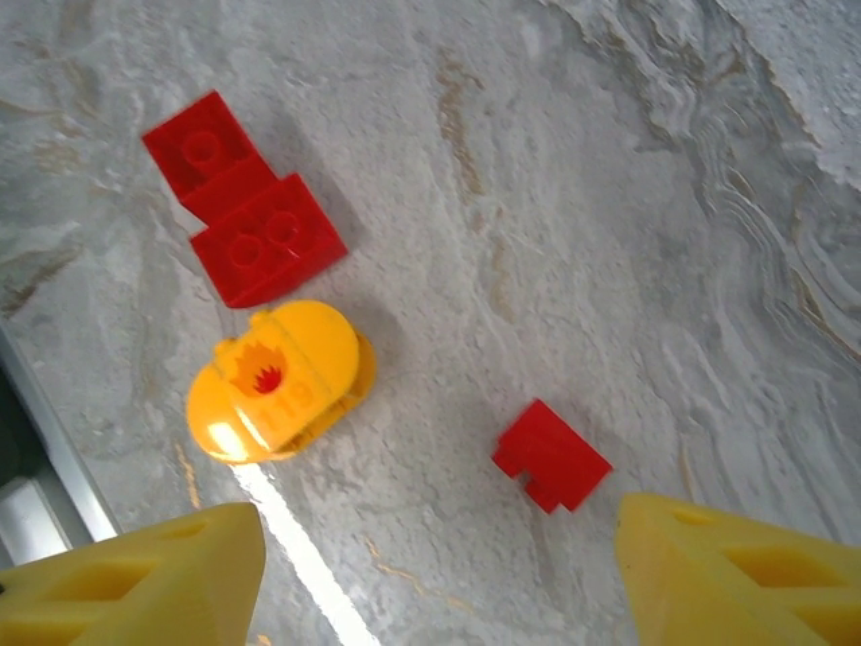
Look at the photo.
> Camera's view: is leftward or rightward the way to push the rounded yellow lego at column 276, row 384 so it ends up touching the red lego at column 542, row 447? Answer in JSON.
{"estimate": "rightward"}
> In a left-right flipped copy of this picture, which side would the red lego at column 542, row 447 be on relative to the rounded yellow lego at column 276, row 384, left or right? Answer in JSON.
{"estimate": "left"}
